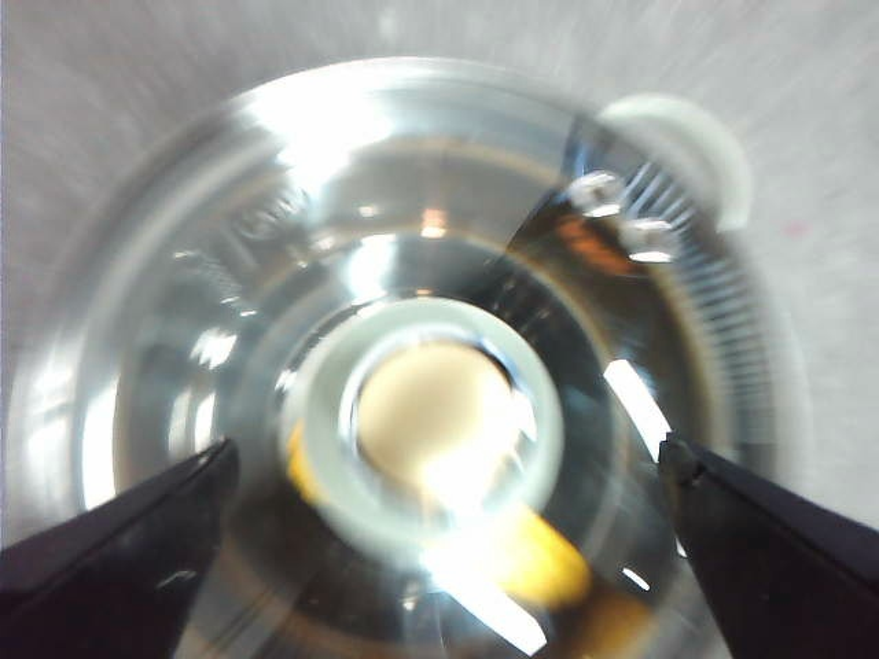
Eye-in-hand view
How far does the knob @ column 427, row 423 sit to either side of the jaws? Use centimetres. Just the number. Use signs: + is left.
0.5
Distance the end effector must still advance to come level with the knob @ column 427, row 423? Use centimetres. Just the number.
1.9
